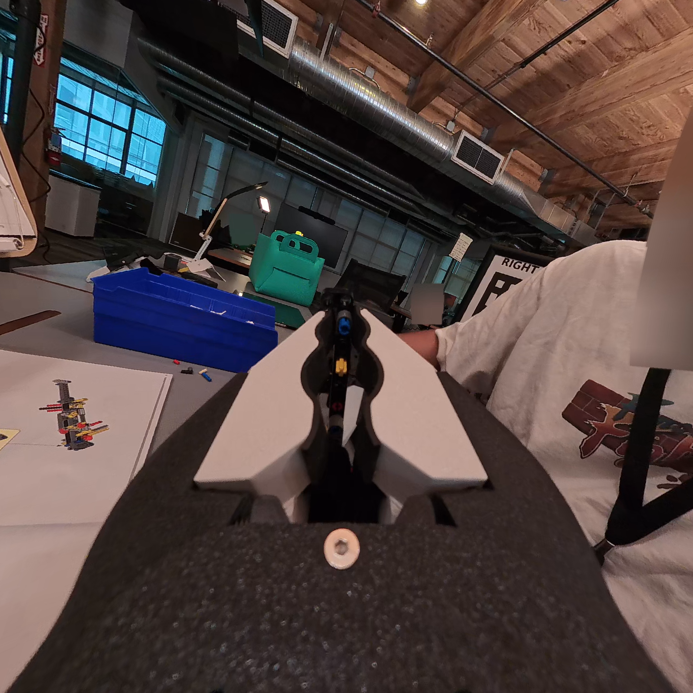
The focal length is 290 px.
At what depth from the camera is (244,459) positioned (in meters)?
0.068

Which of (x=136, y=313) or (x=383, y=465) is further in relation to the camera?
(x=136, y=313)

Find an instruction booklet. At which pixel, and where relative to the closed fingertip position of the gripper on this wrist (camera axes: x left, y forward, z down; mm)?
(75,431), offset (270, 137, 99)

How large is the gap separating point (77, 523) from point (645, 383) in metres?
0.483

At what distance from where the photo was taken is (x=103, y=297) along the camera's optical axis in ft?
1.435

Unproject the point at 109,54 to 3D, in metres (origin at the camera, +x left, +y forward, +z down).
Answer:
(3.227, 3.959, -3.979)

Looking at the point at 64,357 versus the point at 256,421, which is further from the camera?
the point at 64,357

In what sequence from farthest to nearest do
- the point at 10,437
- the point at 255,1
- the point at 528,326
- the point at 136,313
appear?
1. the point at 255,1
2. the point at 136,313
3. the point at 528,326
4. the point at 10,437

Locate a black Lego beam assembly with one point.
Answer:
(339, 378)

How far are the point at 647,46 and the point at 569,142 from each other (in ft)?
4.255

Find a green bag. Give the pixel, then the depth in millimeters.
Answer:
(285, 266), 1395 millimeters

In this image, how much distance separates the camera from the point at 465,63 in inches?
106.82

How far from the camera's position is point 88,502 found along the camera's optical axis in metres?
0.230

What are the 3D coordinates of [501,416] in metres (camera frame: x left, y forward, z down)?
(-0.206, 0.388, 0.093)

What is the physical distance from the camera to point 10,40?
3.976m

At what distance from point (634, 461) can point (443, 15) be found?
4.131 m

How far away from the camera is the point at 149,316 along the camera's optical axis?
46.3 cm

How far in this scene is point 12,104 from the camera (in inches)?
20.50

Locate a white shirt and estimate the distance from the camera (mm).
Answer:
(562, 356), 342 mm

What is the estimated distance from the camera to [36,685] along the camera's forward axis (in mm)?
39

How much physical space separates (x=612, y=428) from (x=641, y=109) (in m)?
4.447
